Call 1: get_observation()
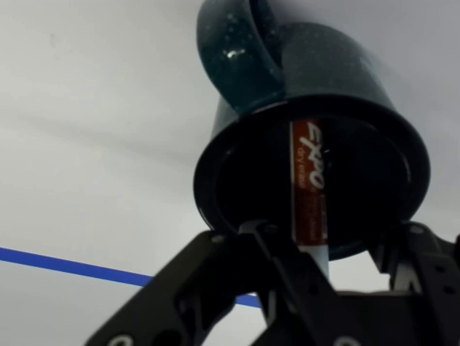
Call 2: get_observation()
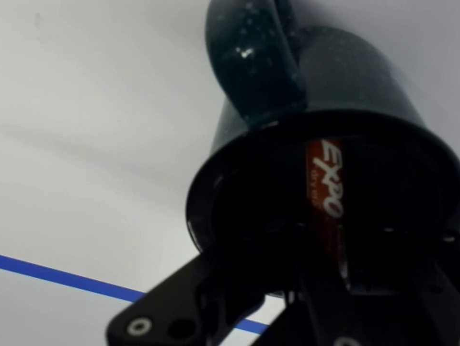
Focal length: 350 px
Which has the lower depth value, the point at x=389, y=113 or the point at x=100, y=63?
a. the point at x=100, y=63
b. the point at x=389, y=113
b. the point at x=389, y=113
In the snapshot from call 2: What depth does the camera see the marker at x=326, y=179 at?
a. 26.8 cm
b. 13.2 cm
b. 13.2 cm
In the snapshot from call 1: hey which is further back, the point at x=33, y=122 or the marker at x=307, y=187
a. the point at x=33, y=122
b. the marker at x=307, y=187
a. the point at x=33, y=122
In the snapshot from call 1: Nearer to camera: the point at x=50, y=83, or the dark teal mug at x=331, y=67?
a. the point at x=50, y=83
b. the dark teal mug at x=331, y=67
b. the dark teal mug at x=331, y=67
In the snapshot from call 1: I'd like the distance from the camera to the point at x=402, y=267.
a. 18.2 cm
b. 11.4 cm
b. 11.4 cm
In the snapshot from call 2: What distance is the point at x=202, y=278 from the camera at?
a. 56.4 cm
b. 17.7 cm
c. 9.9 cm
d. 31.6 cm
c. 9.9 cm
